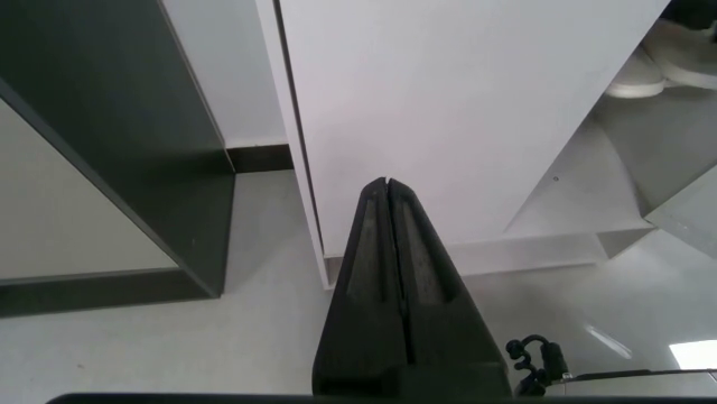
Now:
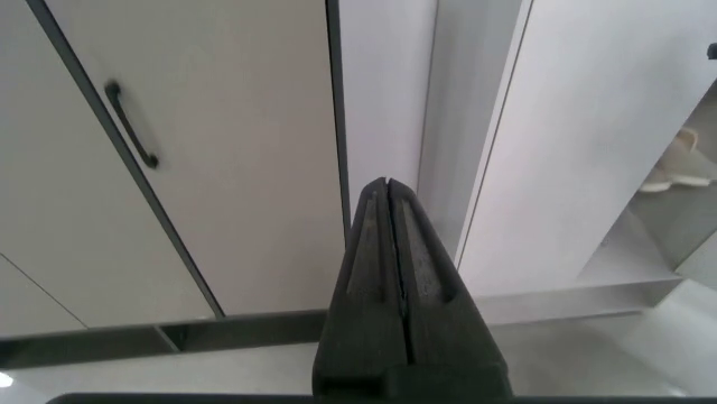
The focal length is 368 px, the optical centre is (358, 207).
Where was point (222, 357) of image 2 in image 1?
[49, 346]
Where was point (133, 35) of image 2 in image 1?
out of view
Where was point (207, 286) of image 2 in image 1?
out of view
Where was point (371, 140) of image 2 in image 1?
[234, 86]
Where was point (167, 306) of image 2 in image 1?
out of view
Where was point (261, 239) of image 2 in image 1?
[25, 241]
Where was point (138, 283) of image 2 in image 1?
out of view
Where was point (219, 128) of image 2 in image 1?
out of view
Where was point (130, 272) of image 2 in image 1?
out of view
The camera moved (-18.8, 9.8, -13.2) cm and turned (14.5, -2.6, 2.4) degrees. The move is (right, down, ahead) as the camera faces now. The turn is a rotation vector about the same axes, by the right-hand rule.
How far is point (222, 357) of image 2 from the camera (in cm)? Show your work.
In image 1: (49, 346)
Lens distortion: small
Without the rotation = (49, 346) rotated by (-14.5, 2.6, -2.4) degrees = (43, 473)
Disparity in x = 43 − 222 = -179 px
Pixels from centre = 43 − 358 = -315 px
Depth = (focal length × move right − pixels from centre × move ahead) ÷ disparity = (368 × (-18.8) − (-315) × (-13.2)) ÷ (-179) = (-6918.4 − 4158) ÷ (-179) = -11076.4 ÷ (-179) = 61.9 cm
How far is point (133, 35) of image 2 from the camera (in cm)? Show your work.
In image 1: out of view, so can't triangulate
Depth by eye ≈ 30.8 cm
